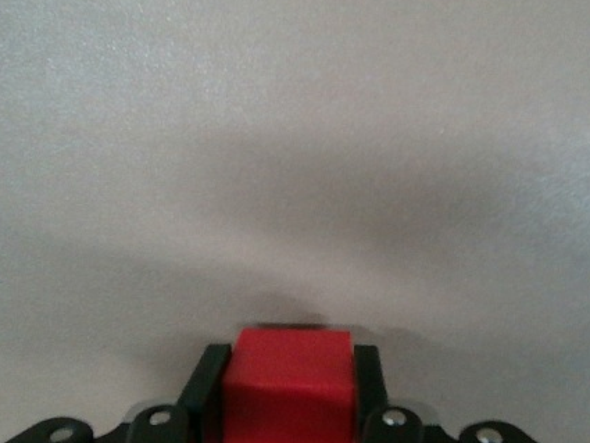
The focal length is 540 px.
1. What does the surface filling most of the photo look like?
It is a plain, pale greyish-beige surface with soft shadows on it.
2. Tell me the distance from the camera to the red cube at [286, 432].
around 142 mm
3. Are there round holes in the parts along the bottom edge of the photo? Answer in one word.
Yes
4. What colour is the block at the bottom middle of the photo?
The block is red.
